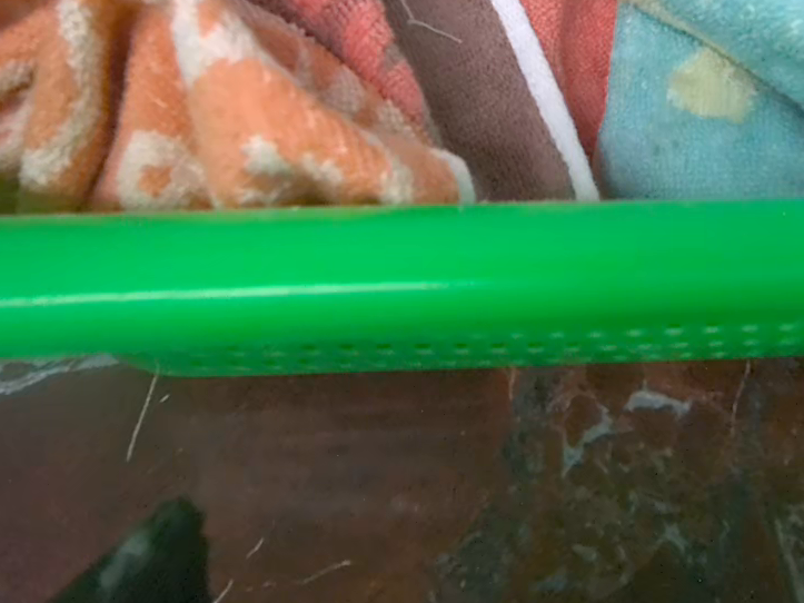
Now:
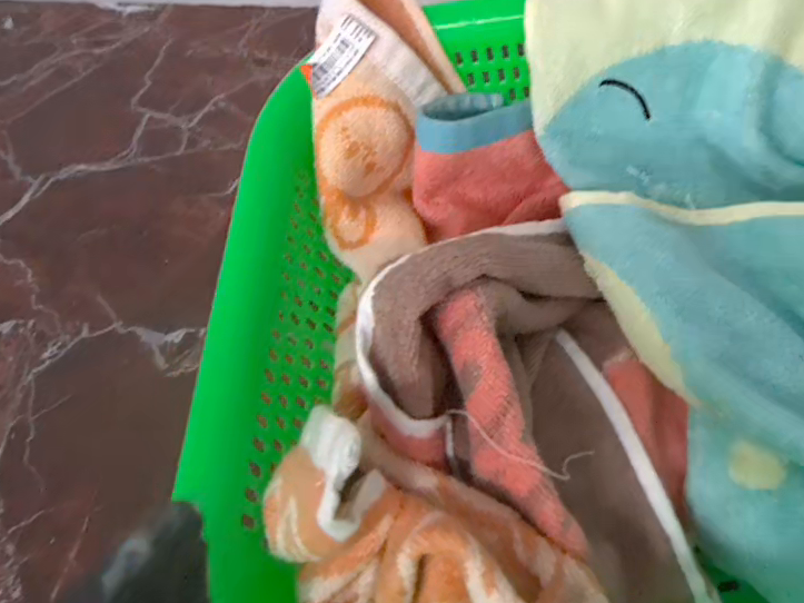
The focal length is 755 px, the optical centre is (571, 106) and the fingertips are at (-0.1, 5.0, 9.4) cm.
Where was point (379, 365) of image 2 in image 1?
out of view
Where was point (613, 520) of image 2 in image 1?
[481, 145]
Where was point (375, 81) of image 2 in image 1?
out of view
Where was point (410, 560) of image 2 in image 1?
[85, 7]
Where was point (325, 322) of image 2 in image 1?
out of view
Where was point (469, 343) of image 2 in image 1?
out of view
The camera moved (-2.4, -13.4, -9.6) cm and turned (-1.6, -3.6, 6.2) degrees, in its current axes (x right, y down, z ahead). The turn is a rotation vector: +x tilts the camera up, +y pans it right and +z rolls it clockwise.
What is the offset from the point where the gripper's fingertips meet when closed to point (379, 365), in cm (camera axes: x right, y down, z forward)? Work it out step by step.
Same point in image 1: out of view, so can't triangulate
Depth ~ 24.9 cm
Right of the camera ~ -6.3 cm
Down from the camera ~ 8.0 cm
Offset = (right, down, depth) - fingertips = (-6.3, 8.0, 24.9) - (-0.1, 5.0, 9.4) = (-6.2, 3.0, 15.5) cm
Would the fingertips close on that exact spot? no
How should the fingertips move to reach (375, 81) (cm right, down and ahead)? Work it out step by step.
Same point in image 1: out of view, so can't triangulate
Depth ~ 32.1 cm
Right of the camera = (x - centre x) * depth / focal length = (375 - 571) * 32.1 / 755 = -8.3 cm
Down from the camera = (y - centre y) * depth / focal length = (81 - 106) * 32.1 / 755 = -1.1 cm
Offset = (right, down, depth) - fingertips = (-8.3, -1.1, 32.1) - (-0.1, 5.0, 9.4) = (-8.2, -6.1, 22.7) cm
Would the fingertips close on that exact spot? no
